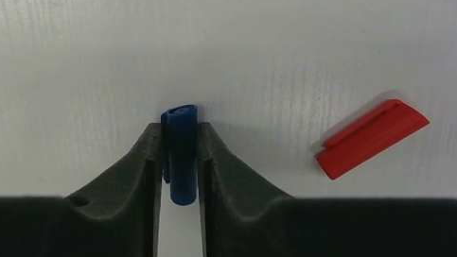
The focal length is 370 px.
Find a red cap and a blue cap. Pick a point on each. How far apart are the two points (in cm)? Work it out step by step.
Red cap: pixel (371, 139), depth ≈ 13.8 cm
Blue cap: pixel (182, 148), depth ≈ 14.4 cm
Difference across the image ≈ 7.1 cm
Depth difference = 14.4 − 13.8 = 0.6 cm
Distance = √(difference across the image² + depth difference²) = √(7.1² + 0.6²) = 7.1 cm
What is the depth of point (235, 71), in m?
0.142
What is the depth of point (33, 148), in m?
0.157
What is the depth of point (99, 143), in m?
0.154
